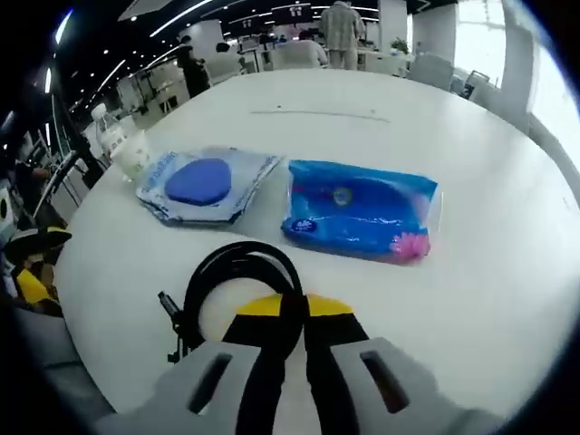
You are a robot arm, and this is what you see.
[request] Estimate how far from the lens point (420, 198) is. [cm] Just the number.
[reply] 13.5
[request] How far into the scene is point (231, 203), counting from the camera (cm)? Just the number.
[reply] 18.6
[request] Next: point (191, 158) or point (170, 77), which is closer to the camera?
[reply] point (191, 158)
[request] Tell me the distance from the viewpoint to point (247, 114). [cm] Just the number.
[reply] 36.5
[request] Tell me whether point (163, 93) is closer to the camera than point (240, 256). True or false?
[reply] false
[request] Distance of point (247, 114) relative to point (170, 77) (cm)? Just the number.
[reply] 519.1
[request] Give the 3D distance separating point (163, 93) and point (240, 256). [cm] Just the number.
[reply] 543.7
